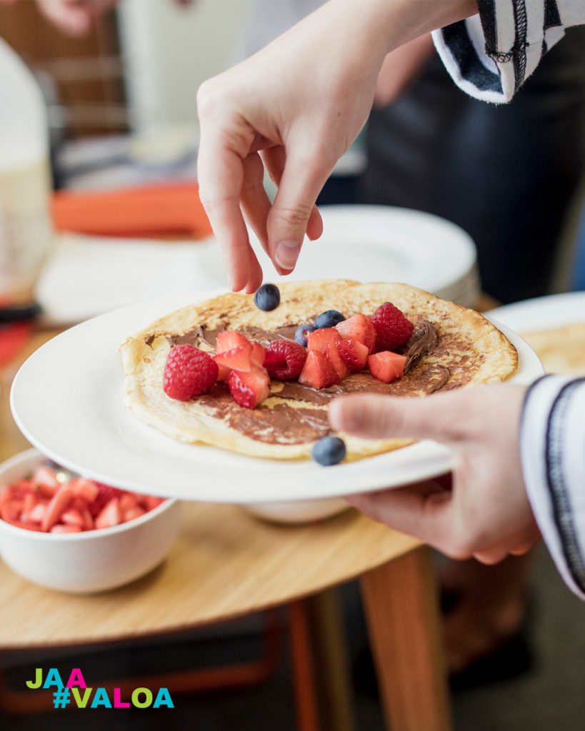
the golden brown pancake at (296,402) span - 8 inches
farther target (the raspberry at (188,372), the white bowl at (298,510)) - The white bowl
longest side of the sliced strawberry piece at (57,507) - 1 inch
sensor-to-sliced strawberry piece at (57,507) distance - 25 inches
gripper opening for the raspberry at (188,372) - 1 inch
